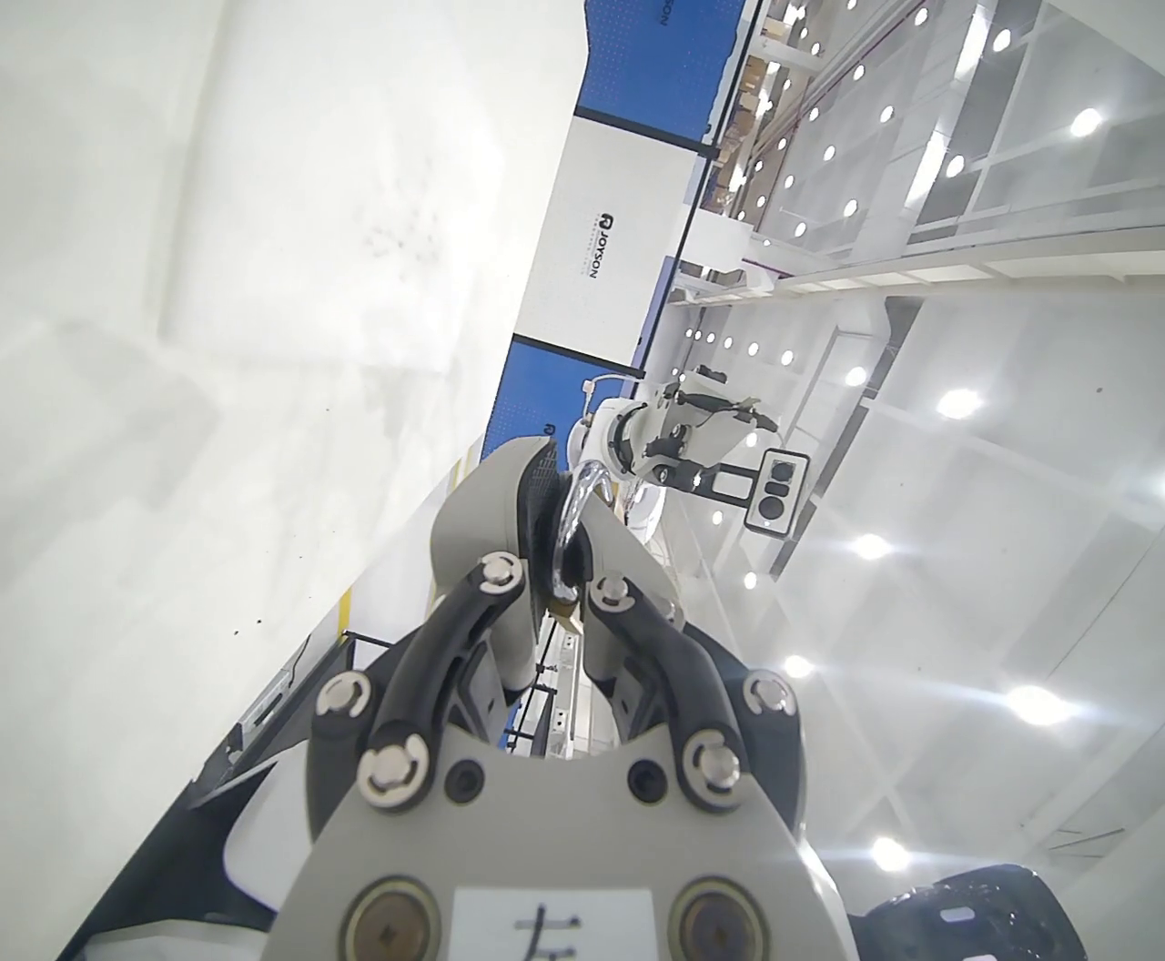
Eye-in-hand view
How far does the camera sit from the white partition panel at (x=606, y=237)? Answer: 294.8cm.
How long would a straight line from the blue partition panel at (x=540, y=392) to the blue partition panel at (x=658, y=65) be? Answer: 219.4cm.
